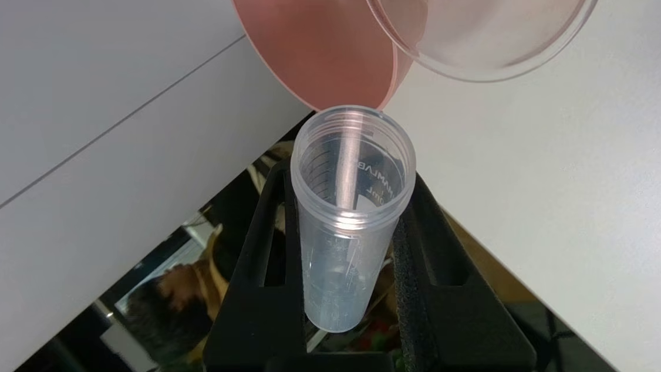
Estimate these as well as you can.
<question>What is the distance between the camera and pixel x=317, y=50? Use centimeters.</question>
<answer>~30.1 centimeters</answer>
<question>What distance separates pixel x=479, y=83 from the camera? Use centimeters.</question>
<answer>~27.5 centimeters</answer>
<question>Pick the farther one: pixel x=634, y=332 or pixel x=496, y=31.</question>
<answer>pixel x=634, y=332</answer>
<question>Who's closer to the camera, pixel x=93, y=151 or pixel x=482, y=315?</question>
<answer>pixel x=482, y=315</answer>
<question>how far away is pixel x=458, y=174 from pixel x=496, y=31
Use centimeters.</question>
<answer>~14.9 centimeters</answer>
